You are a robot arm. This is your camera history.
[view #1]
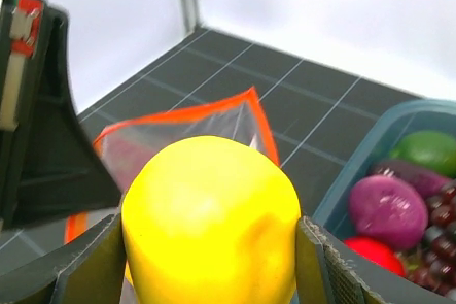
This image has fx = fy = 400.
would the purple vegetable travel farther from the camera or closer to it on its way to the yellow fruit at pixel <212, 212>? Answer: Closer.
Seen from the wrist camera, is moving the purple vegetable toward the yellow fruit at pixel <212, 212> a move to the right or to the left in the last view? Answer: Left.
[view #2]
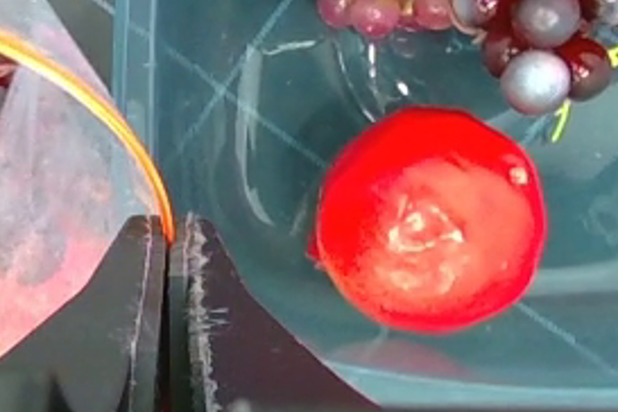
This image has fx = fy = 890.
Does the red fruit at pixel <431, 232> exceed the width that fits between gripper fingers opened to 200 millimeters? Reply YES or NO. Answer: NO.
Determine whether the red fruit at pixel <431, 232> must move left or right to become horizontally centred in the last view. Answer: Left.
